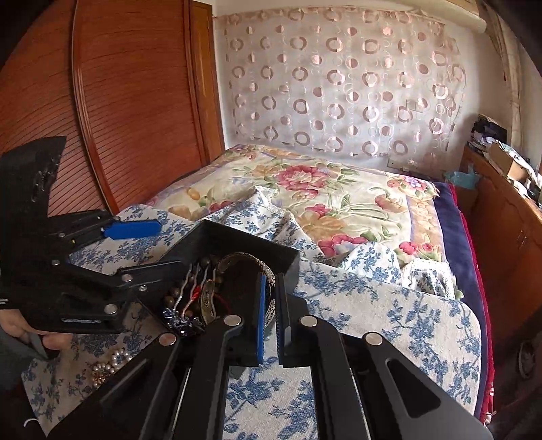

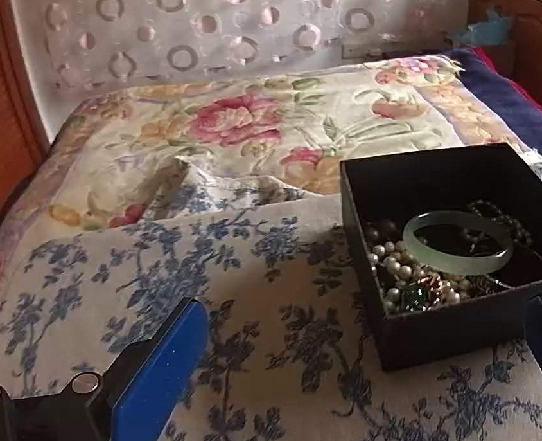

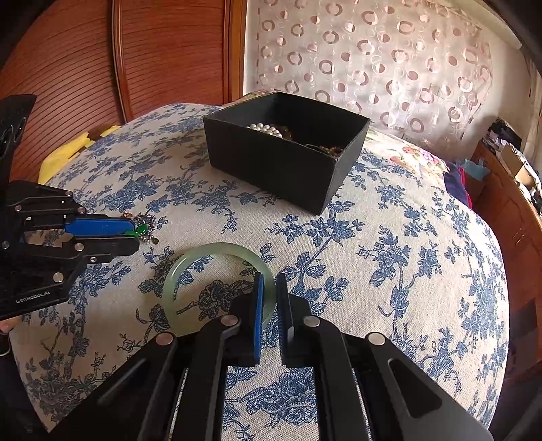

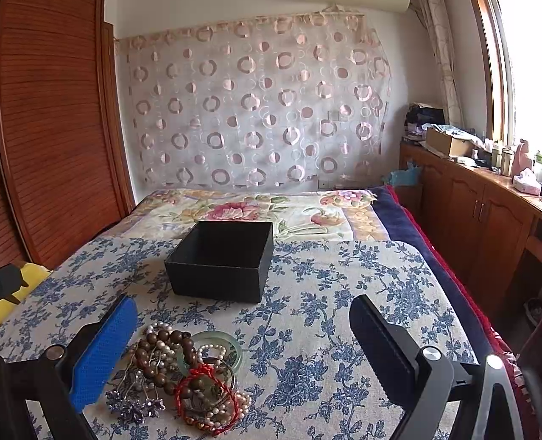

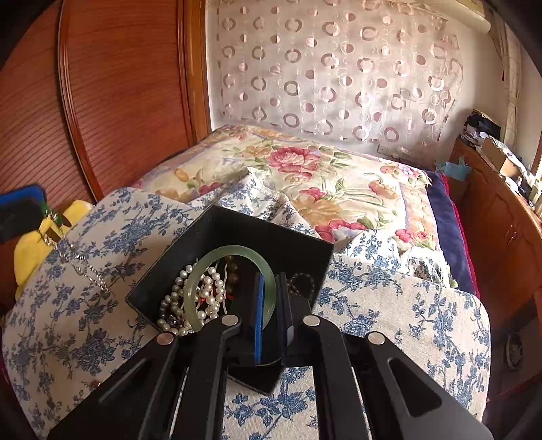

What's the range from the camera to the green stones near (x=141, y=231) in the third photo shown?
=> About 14.8 cm
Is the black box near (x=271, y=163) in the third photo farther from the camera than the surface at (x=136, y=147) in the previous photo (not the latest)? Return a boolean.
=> False
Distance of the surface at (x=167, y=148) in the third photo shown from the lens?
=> About 23.7 cm
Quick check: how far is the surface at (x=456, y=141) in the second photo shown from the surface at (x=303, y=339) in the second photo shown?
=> About 80.7 cm
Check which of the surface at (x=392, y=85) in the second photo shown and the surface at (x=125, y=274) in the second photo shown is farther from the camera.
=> The surface at (x=392, y=85) in the second photo shown
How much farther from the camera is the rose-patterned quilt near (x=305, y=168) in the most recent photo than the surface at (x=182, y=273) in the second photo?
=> 66.9 cm
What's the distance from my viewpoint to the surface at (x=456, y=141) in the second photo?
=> About 86.3 cm
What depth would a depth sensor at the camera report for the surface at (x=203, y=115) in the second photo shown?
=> About 115.2 cm
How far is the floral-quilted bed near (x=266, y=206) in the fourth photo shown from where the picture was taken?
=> About 139.2 cm
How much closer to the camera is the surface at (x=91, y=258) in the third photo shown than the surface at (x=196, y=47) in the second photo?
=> 176.7 cm
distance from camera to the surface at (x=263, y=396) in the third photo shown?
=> About 8.6 cm
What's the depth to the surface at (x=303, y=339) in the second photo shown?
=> About 22.8 cm
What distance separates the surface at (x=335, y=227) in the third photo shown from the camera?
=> About 16.4 cm
